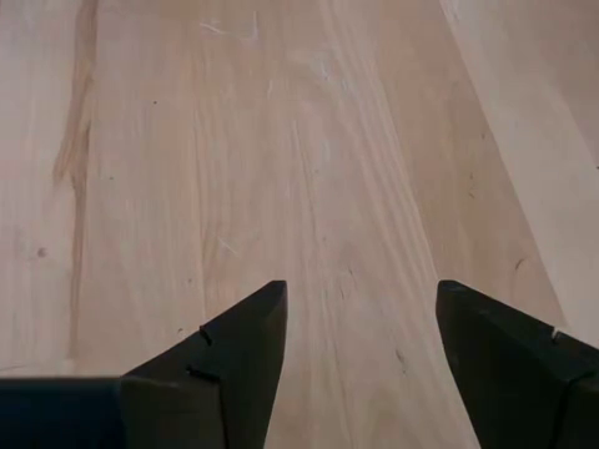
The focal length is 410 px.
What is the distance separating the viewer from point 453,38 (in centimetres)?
21.4

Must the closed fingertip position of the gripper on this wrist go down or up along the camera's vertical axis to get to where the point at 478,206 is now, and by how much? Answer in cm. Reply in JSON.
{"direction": "up", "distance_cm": 2.7}

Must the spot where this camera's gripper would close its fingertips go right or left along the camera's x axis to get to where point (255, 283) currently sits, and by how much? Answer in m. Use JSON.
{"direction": "left", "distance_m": 0.033}

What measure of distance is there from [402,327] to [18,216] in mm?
157

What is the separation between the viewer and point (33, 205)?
0.551ft

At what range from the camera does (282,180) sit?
0.575 feet

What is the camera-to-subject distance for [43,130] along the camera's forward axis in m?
0.183

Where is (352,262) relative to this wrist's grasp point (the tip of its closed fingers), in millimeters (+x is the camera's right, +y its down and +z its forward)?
(5, -4, 52)

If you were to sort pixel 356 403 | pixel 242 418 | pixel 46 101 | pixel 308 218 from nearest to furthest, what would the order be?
pixel 242 418
pixel 356 403
pixel 308 218
pixel 46 101

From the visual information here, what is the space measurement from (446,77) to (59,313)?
20.1cm

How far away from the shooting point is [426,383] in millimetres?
142

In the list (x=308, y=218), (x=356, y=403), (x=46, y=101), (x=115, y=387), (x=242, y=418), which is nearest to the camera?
(x=115, y=387)

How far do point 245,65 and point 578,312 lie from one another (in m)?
0.185

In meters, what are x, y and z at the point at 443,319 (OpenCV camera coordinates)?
(0.037, 0.024, 0.100)

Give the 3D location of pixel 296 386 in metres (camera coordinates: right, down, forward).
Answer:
(-0.001, 0.057, 0.141)

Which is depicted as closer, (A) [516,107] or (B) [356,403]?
(B) [356,403]

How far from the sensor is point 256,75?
199mm

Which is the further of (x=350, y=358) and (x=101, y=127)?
(x=101, y=127)

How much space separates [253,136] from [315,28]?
0.076 m

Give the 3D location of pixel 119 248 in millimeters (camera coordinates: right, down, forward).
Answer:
(-70, 10, 161)

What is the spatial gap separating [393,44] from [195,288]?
15.9 centimetres

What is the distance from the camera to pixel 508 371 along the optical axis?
7.1 centimetres

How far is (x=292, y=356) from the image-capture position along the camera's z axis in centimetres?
14.6

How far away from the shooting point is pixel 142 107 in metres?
0.189

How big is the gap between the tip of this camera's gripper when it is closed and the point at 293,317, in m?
0.049

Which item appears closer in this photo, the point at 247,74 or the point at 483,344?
the point at 483,344

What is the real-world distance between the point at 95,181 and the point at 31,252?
1.42 inches
